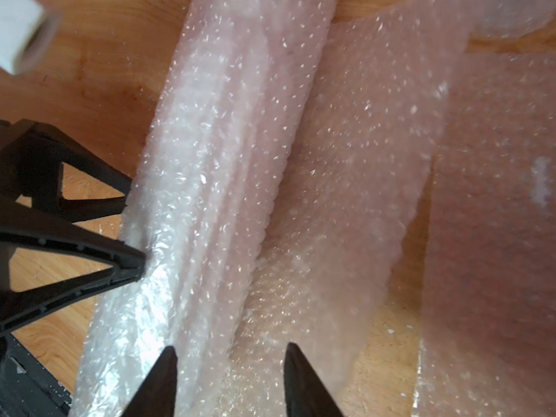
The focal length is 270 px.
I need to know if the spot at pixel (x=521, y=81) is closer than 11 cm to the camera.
Nope.
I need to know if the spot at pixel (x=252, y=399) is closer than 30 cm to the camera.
Yep.
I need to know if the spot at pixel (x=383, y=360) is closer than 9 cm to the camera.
Nope.
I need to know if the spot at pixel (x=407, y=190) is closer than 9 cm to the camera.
Nope.
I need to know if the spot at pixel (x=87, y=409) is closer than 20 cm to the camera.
Yep.
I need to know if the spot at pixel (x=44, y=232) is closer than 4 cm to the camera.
Nope.
